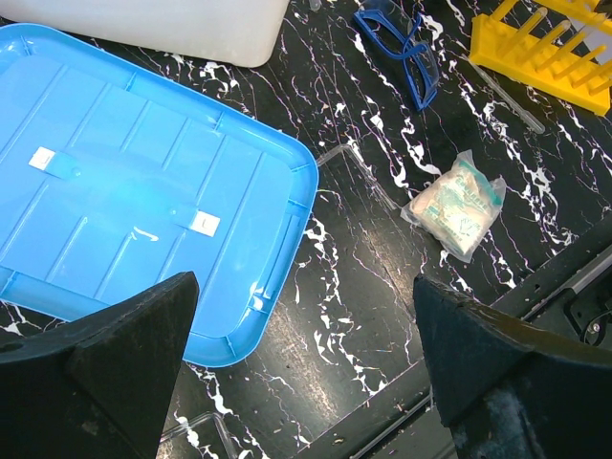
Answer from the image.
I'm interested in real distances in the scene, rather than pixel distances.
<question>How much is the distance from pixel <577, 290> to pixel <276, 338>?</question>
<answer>386 mm or so.</answer>
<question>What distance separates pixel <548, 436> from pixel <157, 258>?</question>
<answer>The distance is about 325 mm.</answer>
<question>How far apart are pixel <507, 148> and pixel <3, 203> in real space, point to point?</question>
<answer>They're about 561 mm apart.</answer>
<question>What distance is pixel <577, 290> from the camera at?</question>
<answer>Looks like 464 mm.</answer>
